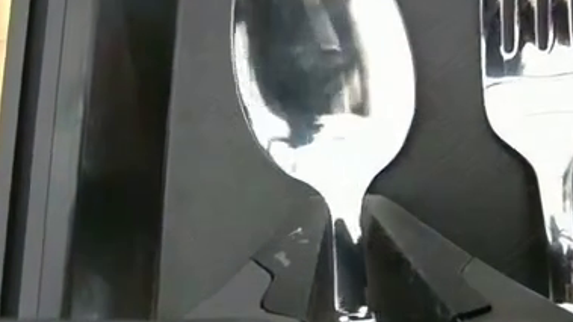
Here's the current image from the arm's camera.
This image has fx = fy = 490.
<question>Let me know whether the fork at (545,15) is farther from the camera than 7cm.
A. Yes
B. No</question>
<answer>A</answer>
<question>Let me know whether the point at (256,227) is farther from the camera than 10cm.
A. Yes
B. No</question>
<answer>A</answer>
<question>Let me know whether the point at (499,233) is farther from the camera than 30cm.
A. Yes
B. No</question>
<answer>B</answer>
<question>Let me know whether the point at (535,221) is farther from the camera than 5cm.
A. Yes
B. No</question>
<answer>A</answer>
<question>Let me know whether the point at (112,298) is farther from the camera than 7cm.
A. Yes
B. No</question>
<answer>A</answer>
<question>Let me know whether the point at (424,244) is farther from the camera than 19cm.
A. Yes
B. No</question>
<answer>B</answer>
